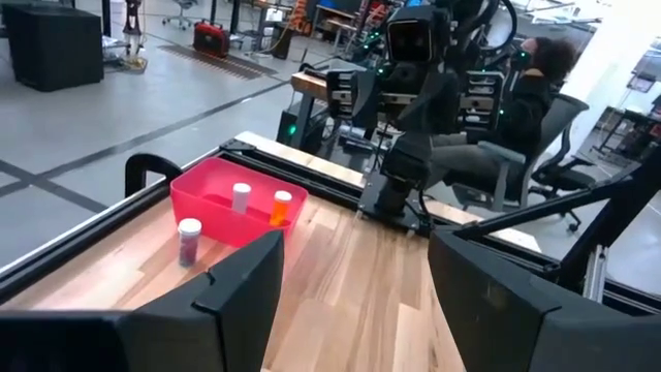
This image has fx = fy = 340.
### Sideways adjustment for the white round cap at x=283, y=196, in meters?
0.091 m to the left

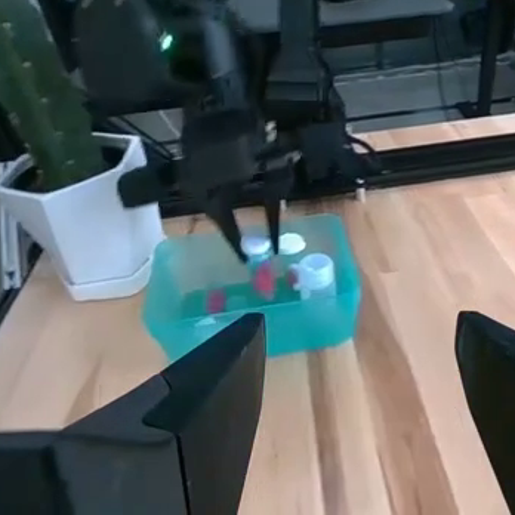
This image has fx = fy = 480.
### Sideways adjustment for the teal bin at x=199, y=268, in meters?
0.135 m to the left

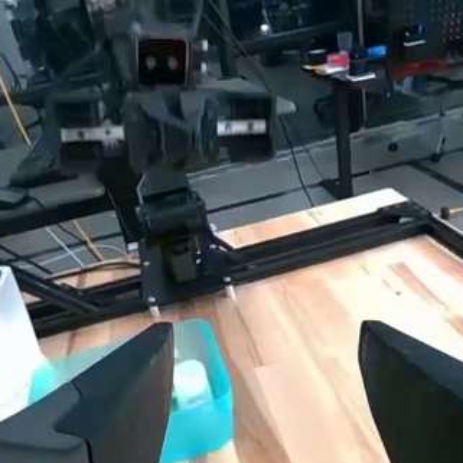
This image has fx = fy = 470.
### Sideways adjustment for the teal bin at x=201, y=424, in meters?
0.035 m to the left

